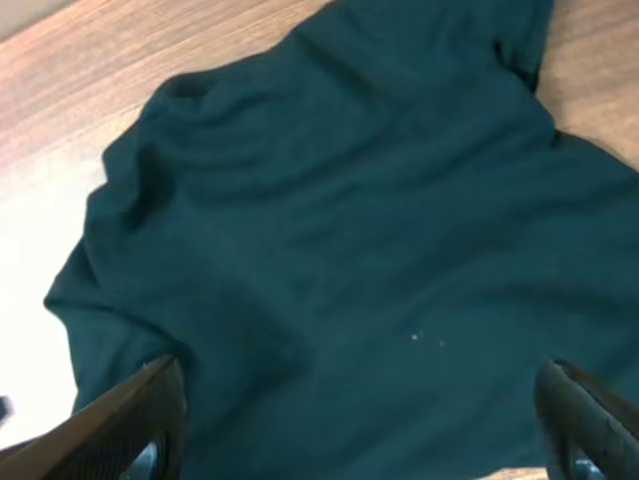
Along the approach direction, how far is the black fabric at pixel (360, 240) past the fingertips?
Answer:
Looks like 25.9 centimetres.
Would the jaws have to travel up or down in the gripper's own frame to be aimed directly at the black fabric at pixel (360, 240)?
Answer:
It's down.
